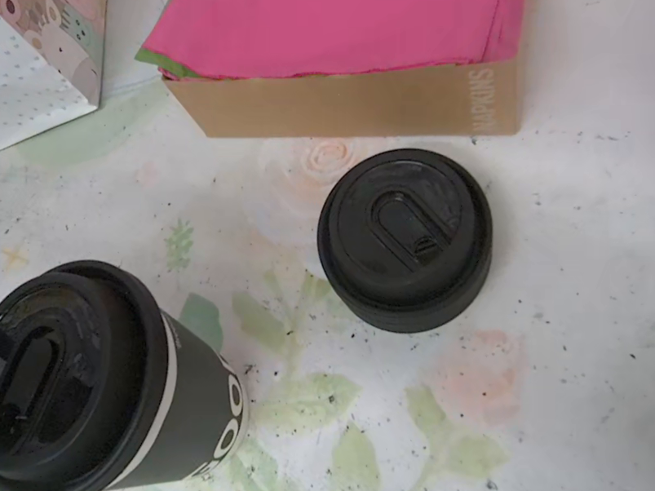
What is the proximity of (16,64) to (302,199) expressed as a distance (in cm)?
22.0

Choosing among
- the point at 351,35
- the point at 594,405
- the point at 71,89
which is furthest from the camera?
the point at 71,89

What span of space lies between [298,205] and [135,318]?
5.97 inches

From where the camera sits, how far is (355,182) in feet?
0.94

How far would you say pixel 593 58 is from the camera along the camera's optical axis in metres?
0.32

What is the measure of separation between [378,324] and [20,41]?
291 mm

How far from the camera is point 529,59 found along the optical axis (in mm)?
328

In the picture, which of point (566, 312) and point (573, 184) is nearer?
point (566, 312)

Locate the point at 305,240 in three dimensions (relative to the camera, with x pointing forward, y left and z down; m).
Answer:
(0.330, 0.014, -0.003)

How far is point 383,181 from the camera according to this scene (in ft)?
0.93

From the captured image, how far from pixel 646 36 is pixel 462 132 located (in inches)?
4.35

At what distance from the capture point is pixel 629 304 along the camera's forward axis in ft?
0.87

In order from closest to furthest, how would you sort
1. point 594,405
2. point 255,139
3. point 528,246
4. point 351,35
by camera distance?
1. point 594,405
2. point 528,246
3. point 351,35
4. point 255,139

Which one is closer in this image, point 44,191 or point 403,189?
point 403,189

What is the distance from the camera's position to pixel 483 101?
292 mm

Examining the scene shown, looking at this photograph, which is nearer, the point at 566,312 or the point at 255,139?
the point at 566,312

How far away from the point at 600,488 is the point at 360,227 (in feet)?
0.50

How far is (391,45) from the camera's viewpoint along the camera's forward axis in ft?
1.02

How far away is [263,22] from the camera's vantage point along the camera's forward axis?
0.34 metres

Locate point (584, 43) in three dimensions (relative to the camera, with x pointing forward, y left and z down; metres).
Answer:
(0.322, -0.147, -0.108)

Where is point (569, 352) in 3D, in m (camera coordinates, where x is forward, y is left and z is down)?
(0.266, -0.115, 0.048)

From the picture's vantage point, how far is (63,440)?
185mm

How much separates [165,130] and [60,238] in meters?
0.10
